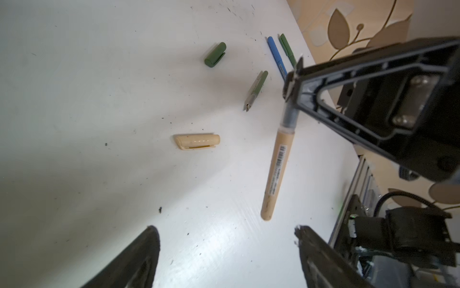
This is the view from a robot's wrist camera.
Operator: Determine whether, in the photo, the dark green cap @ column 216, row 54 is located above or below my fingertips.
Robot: Above.
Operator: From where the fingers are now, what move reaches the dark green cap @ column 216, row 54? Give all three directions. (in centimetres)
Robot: 1.8 centimetres to the left; 9.2 centimetres up; 23.2 centimetres forward.
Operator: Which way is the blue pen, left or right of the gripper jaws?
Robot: Right.
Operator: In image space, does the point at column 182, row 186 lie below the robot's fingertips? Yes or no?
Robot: No.
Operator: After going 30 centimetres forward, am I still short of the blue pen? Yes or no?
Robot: Yes.
